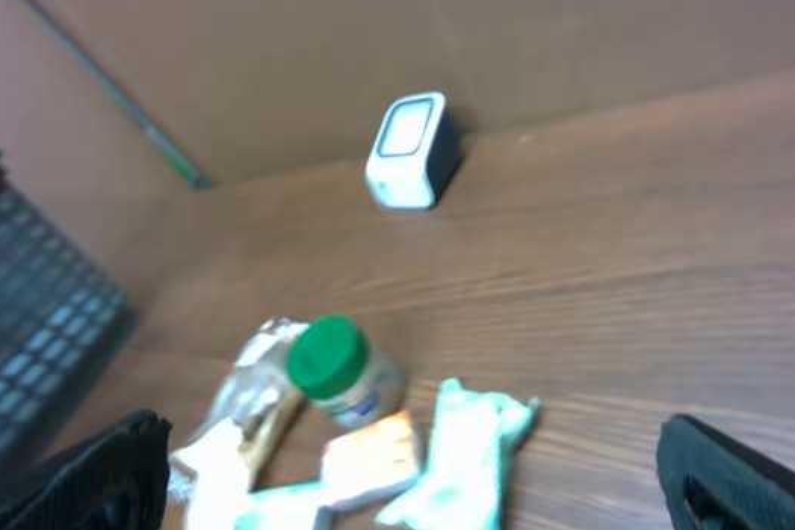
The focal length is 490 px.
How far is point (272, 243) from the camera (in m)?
0.713
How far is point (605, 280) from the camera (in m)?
0.411
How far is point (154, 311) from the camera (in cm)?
73.3
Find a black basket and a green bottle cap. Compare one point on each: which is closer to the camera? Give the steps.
Black basket: at (38, 314), depth ≈ 60.9 cm
Green bottle cap: at (327, 360), depth ≈ 37.0 cm
Comparison: 37.0 < 60.9
Closer: green bottle cap
